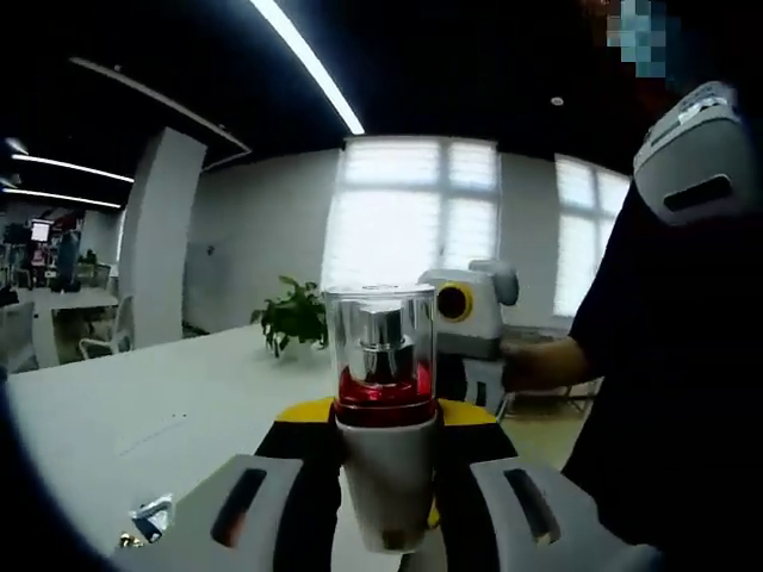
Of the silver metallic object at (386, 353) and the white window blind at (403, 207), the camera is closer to the silver metallic object.
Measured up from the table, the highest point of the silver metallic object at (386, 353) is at forty centimetres.
